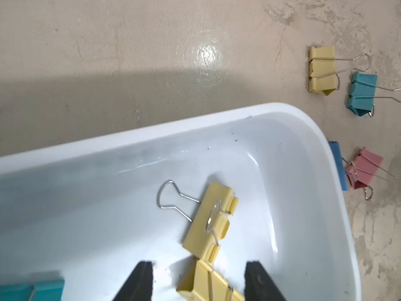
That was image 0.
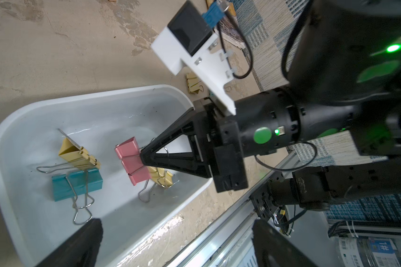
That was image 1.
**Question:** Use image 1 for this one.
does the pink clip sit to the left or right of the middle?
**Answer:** left

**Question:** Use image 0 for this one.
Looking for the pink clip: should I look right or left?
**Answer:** right

